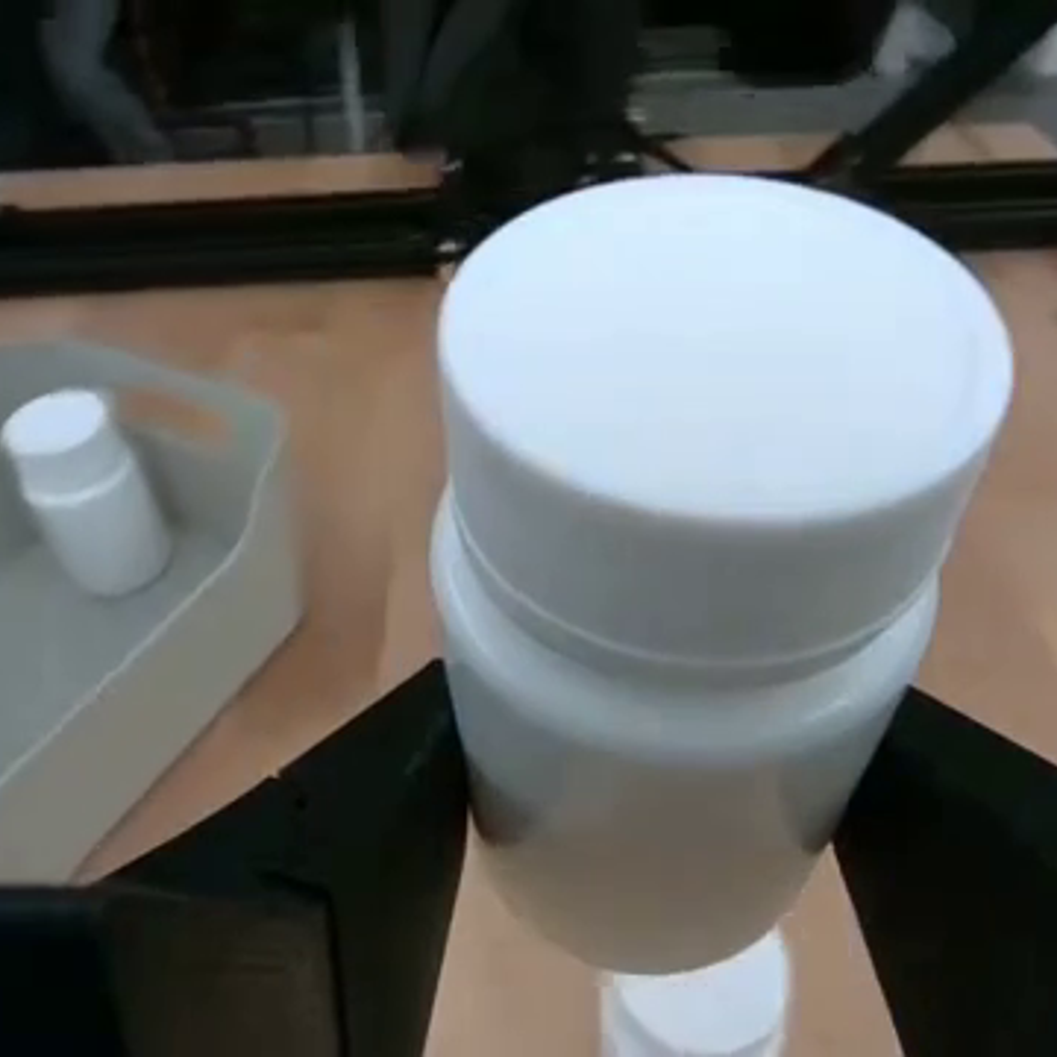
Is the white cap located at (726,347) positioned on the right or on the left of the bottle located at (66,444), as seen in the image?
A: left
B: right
B
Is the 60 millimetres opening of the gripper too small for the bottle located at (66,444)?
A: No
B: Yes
A
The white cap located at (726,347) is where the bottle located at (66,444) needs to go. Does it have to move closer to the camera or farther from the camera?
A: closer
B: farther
A
